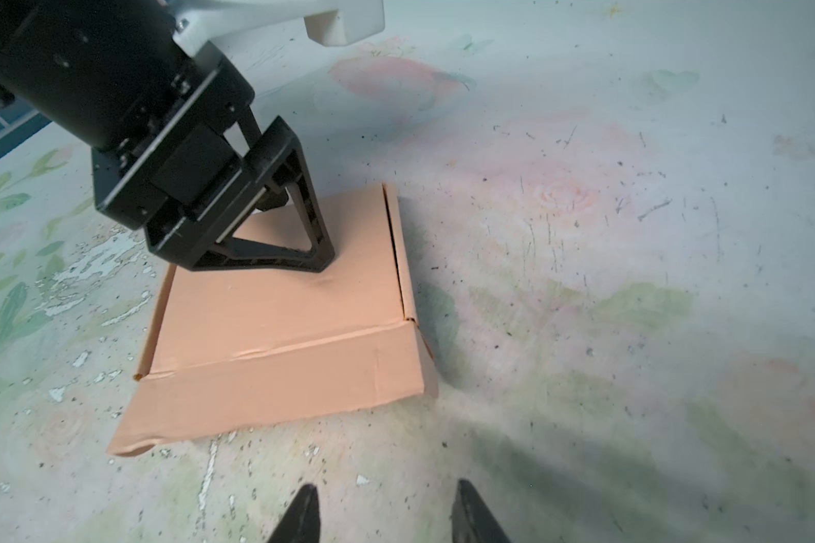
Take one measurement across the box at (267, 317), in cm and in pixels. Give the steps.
Real span ≈ 15.0 cm
Edge pixels: (146, 341), (411, 289)
Span in pixels = √((411 − 146)² + (341 − 289)²) = 270 px
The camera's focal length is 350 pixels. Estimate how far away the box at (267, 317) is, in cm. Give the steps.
Depth = focal length × real span / span in pixels = 350 × 15.0 / 270 = 19.4 cm
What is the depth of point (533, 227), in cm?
24.1
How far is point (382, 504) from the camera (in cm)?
16.9
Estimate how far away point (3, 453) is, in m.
0.228
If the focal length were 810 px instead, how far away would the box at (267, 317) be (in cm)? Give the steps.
Depth = focal length × real span / span in pixels = 810 × 15.0 / 270 = 45.0 cm
